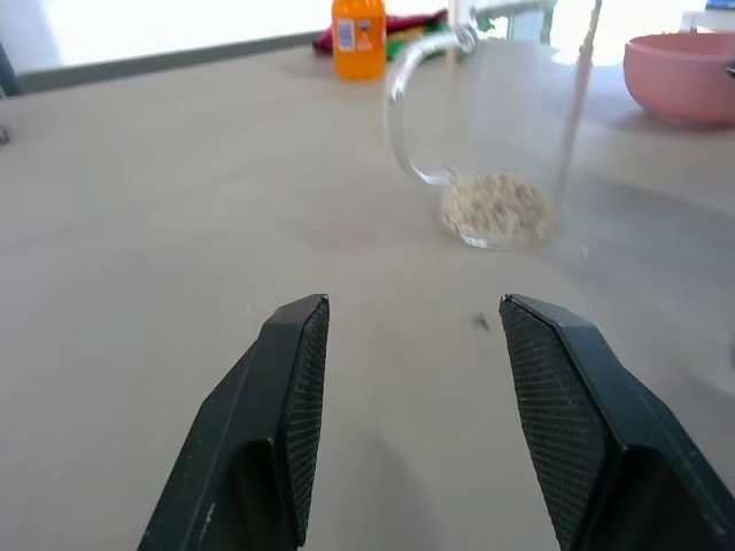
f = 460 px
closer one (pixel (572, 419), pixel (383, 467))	Pixel (572, 419)
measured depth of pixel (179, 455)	0.061 m
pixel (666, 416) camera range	0.061 m
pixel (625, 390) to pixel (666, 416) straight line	0.006 m
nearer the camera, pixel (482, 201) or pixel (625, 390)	Pixel (625, 390)
